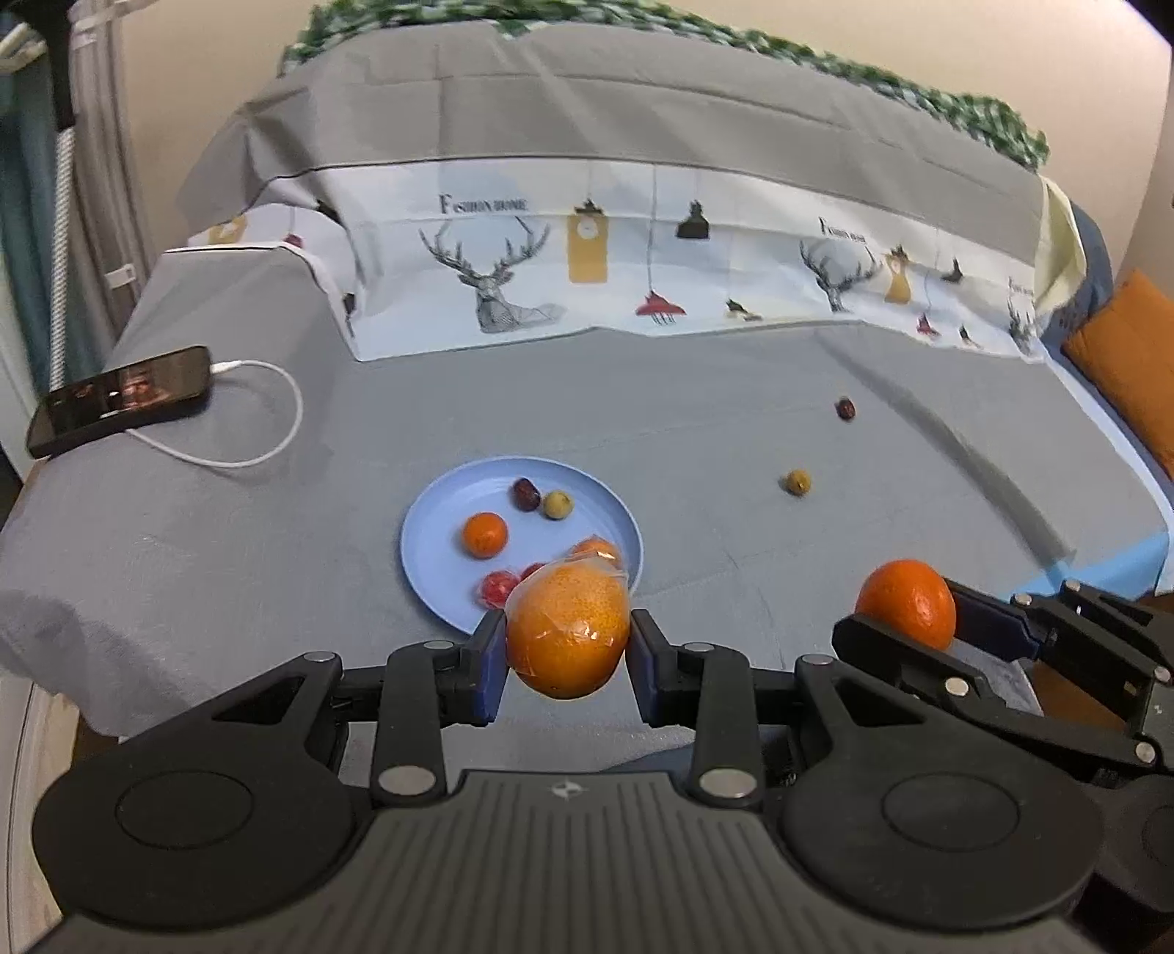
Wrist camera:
Input: camera frame is x right, y down, z forward. where is the tangerine, in centimeters?
Output: (-7.1, 3.7, 43.5)
Input: so where's the phone relative to the camera? x, y, z please, in centimeters, axes x right, y down, z forward.
Output: (-32.4, -6.5, 29.0)
